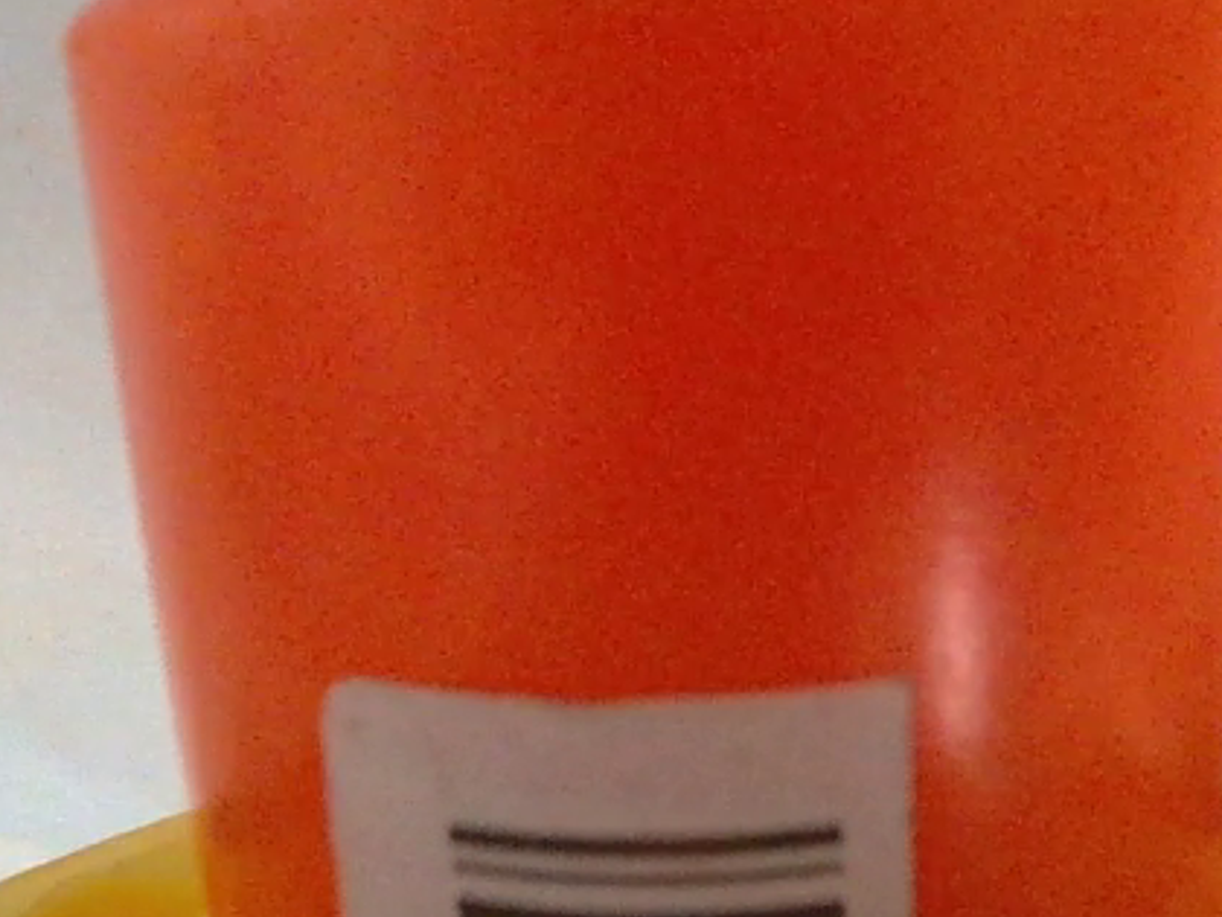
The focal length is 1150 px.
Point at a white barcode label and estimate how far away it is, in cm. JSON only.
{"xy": [650, 892], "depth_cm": 4.9}
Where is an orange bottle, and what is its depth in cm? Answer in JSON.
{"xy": [696, 155], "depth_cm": 4.3}
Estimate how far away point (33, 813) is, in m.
0.213
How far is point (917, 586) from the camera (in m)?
0.047
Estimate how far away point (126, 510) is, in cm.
15.0
